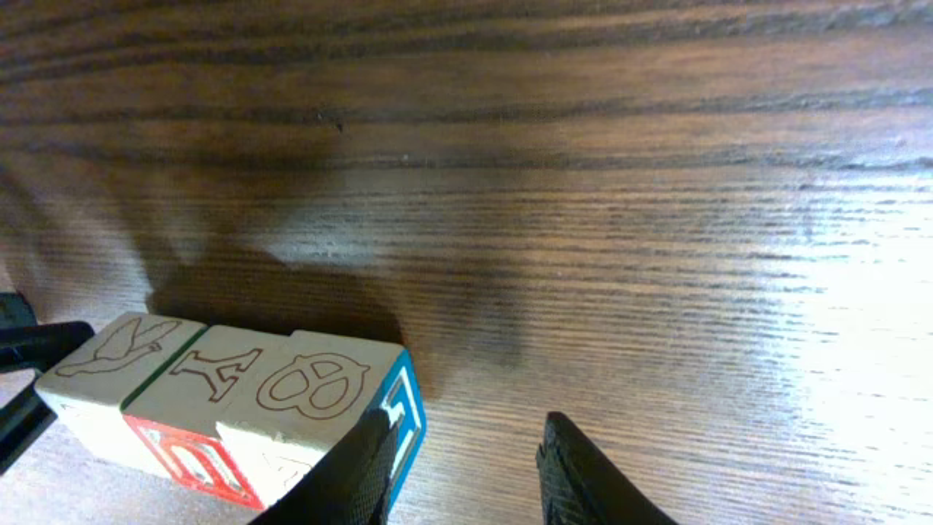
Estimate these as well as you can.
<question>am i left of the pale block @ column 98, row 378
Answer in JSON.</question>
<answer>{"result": false}</answer>
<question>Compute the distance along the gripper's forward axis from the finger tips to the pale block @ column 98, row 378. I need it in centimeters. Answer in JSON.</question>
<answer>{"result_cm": 2.0}</answer>
